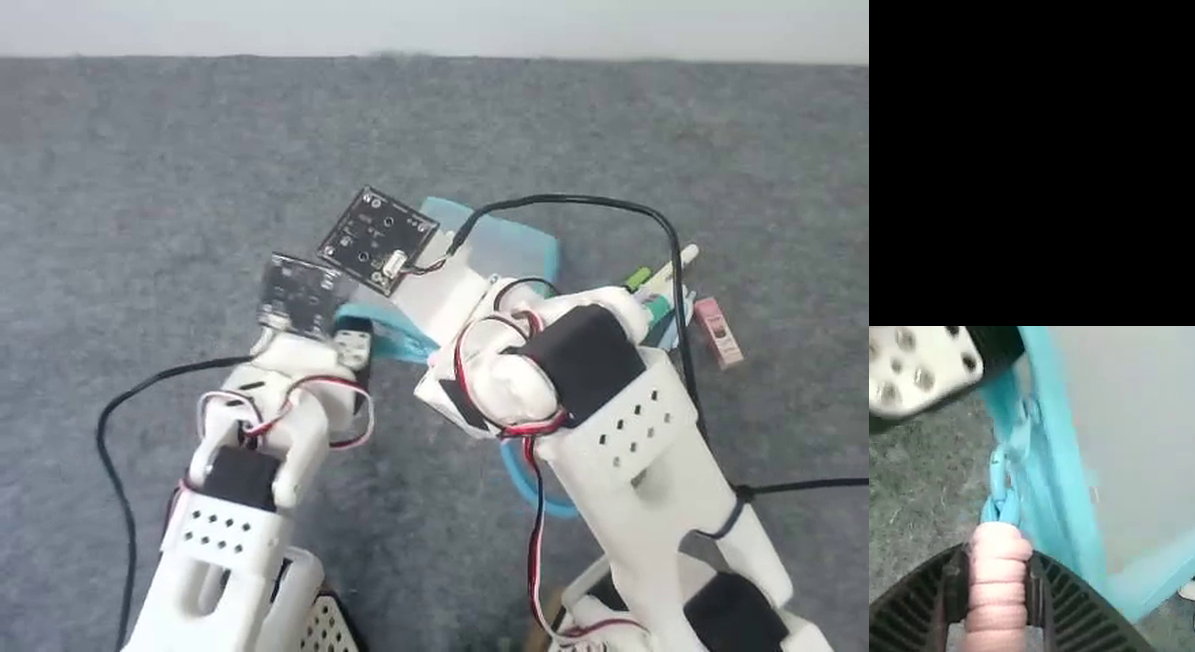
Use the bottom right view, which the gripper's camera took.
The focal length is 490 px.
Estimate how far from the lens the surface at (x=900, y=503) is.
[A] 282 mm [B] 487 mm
[A]
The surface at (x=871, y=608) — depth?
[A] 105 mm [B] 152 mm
[A]
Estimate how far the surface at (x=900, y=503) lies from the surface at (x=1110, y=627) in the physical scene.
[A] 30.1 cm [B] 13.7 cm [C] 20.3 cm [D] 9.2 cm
[C]
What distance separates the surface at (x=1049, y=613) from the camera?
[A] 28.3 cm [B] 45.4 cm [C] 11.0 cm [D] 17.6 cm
[C]
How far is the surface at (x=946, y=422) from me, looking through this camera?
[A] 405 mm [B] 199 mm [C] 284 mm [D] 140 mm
[C]
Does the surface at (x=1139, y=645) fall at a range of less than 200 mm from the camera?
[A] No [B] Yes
[B]
